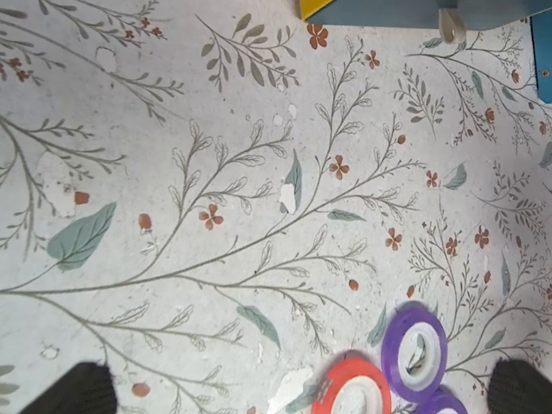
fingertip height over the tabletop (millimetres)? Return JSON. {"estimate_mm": 131}
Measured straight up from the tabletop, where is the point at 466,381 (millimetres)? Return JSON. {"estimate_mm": 0}
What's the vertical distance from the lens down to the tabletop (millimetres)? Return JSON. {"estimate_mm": 217}
